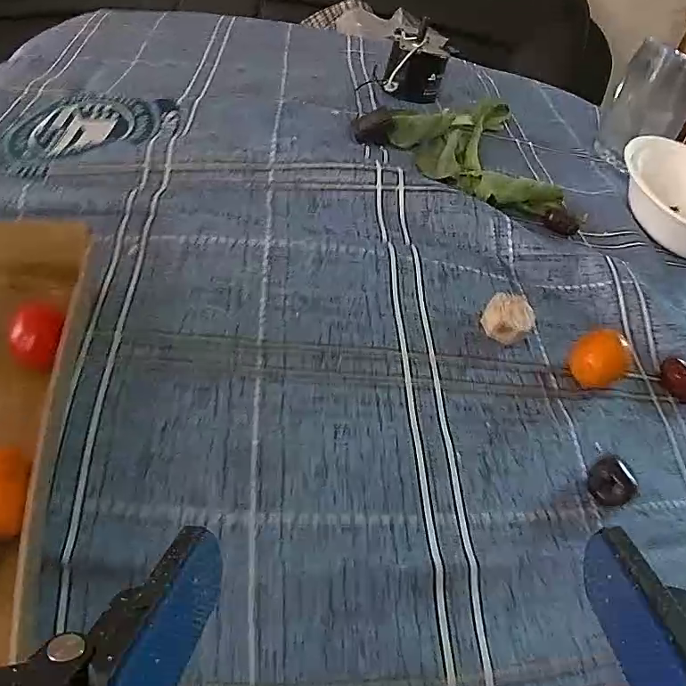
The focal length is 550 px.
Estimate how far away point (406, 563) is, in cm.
20.5
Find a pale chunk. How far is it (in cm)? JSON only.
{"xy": [505, 317], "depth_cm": 28.8}
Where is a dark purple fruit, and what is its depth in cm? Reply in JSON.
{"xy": [614, 480], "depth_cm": 23.7}
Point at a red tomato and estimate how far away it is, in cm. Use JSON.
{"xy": [35, 335], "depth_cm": 18.9}
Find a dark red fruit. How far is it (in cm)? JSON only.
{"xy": [683, 377], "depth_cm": 30.5}
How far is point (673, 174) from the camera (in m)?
0.458
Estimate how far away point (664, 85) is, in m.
0.455
